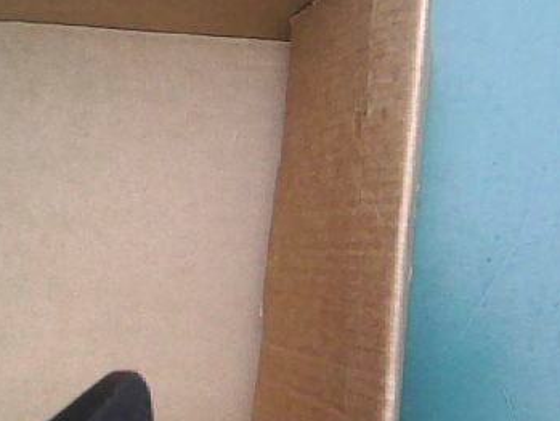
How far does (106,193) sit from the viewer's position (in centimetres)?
33.5

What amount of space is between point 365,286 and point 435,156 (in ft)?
0.352

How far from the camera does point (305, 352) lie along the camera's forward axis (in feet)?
0.880

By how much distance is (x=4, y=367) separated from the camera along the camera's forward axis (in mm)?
333

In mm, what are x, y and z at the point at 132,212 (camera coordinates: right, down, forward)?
(-60, 1, 333)

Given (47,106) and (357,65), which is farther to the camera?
(47,106)

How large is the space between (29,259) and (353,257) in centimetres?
15.9

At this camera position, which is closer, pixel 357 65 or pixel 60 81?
pixel 357 65

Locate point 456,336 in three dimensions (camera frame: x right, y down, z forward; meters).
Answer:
(0.070, 0.050, 0.310)

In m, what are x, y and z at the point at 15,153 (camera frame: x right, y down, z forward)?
(-0.109, -0.024, 0.343)

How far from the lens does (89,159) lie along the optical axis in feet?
1.110

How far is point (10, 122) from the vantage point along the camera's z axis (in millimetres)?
345

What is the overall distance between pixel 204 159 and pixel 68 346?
9.3 cm

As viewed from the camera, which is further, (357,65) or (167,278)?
(167,278)

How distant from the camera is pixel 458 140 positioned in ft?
1.043

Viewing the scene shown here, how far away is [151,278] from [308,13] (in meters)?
0.123

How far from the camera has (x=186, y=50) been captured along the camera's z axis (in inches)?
13.30

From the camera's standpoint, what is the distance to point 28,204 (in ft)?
1.114

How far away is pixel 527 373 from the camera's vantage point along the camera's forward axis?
0.997ft

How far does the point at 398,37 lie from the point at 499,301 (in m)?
0.130

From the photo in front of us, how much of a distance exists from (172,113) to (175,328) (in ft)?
0.291
